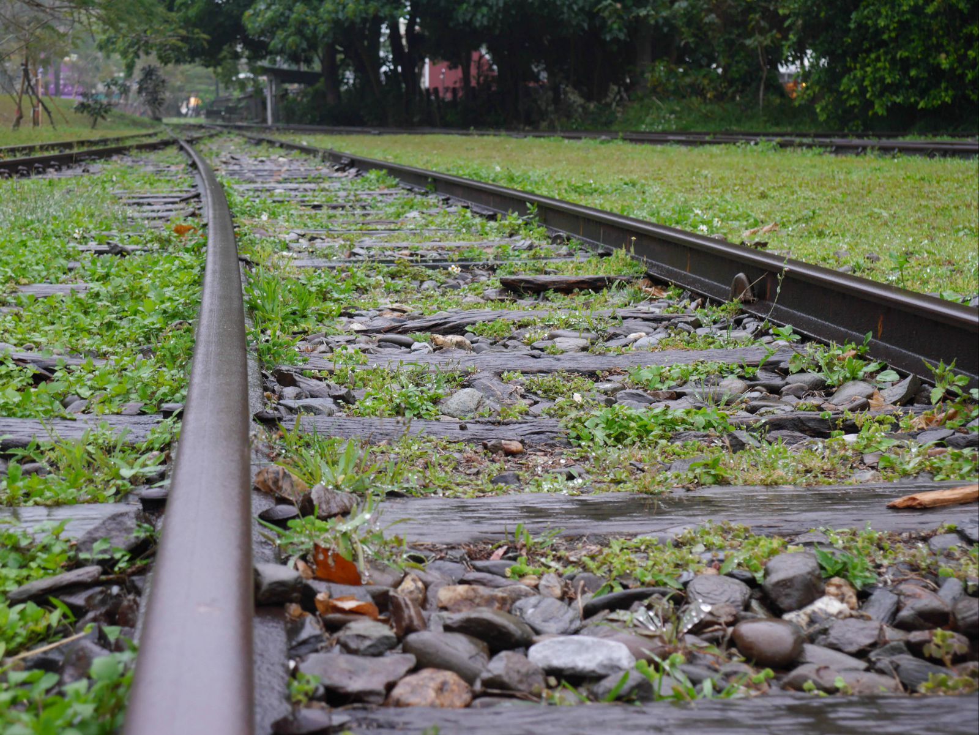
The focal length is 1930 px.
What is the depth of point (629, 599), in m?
1.411
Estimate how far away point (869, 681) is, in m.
1.334
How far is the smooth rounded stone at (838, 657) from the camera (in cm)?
136.0
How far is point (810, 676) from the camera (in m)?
1.339
